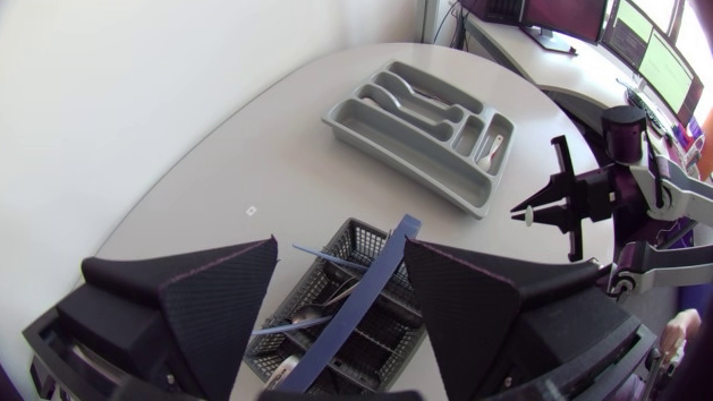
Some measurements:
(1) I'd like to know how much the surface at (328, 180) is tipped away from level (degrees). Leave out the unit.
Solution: 0
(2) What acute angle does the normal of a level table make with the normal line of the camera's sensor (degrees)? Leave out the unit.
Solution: 28
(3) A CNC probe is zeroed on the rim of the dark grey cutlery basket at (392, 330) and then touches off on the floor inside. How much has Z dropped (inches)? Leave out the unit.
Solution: 4.1
